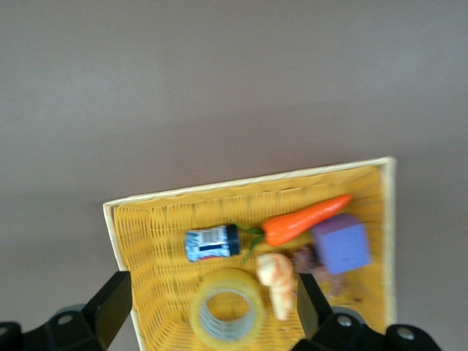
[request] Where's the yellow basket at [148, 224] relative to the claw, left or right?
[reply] Left.
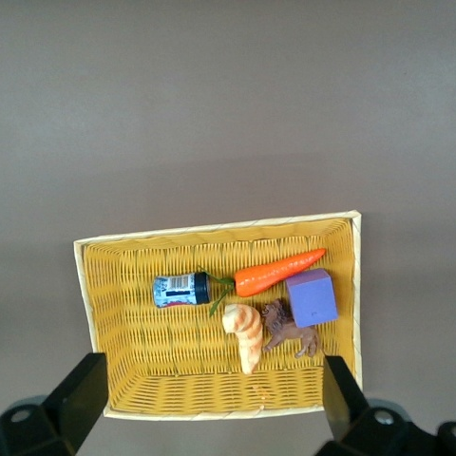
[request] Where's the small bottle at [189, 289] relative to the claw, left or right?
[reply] Left.
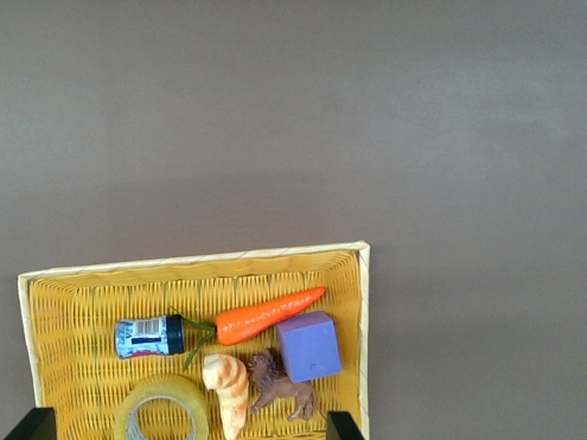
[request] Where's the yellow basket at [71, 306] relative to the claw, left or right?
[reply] Left.
